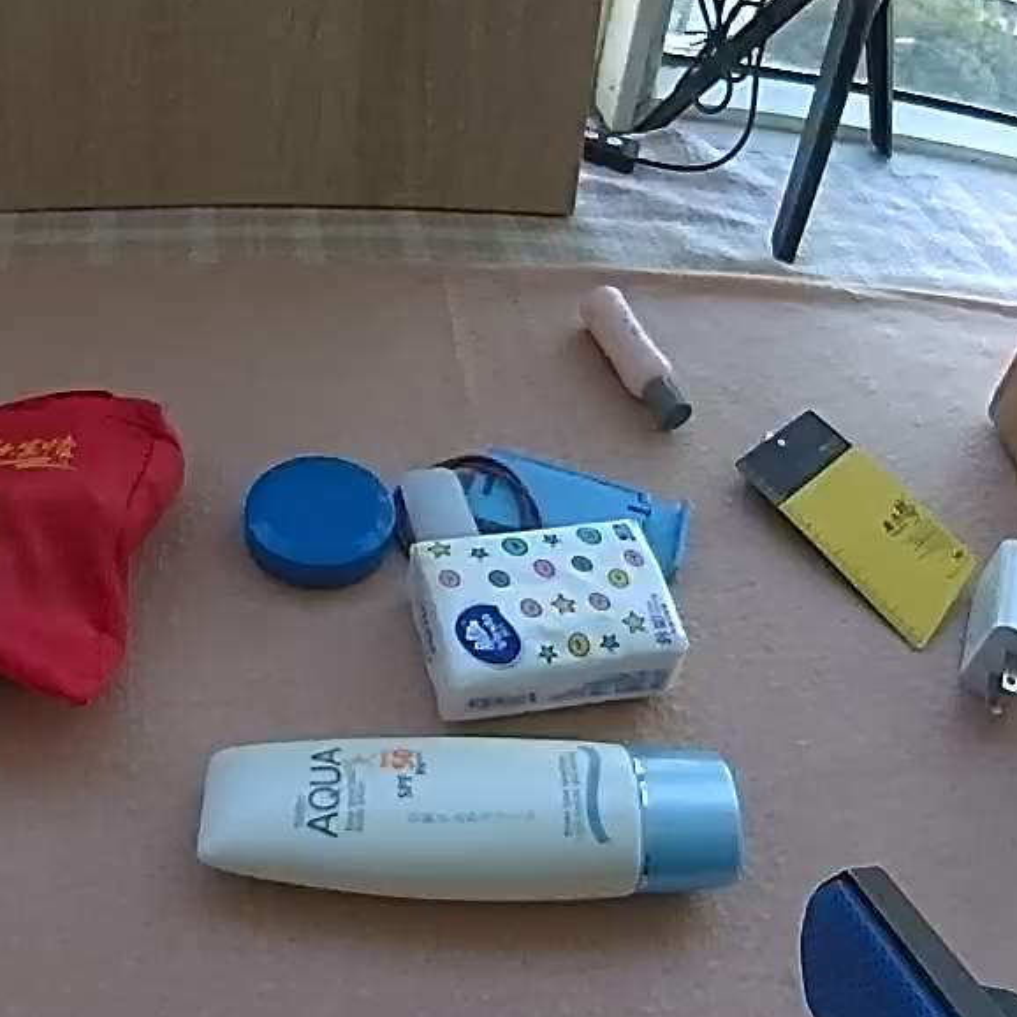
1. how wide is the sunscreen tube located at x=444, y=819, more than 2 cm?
Yes.
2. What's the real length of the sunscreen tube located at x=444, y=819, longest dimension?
14.4 cm.
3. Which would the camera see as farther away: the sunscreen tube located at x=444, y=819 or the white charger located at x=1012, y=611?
The white charger.
